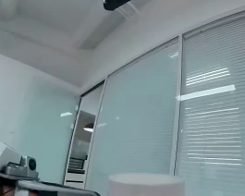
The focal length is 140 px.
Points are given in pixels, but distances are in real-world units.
Prompt: Determine the distance from the spot at [148, 165] to the spot at [95, 72]. Answer in a sentence.
Response: As the crow flies, the spot at [148, 165] to the spot at [95, 72] is 210 cm.

Prompt: Which is the far one, the spot at [17, 137] or the spot at [148, 165]? Answer in a sentence.
Response: Of the spot at [17, 137] and the spot at [148, 165], the more remote from the camera is the spot at [17, 137].

Prompt: How far into the scene is the spot at [149, 79], counting from the camera? Answer in a sentence.
Response: Along the camera's viewing axis, the spot at [149, 79] is 138 cm out.

